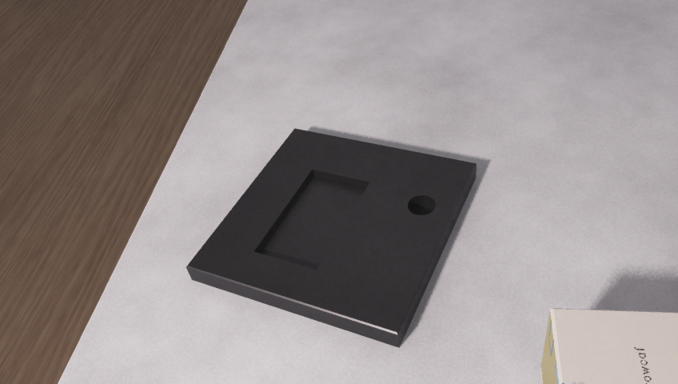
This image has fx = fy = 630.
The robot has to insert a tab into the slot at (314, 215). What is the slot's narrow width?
around 2.7 centimeters
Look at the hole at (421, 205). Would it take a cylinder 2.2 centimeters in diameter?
nope
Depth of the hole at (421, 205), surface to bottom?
around 0.6 centimeters
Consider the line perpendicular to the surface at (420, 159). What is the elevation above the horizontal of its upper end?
around 90 degrees
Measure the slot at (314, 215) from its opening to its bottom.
around 0.4 centimeters
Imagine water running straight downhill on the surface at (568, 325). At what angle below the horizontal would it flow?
around 0 degrees
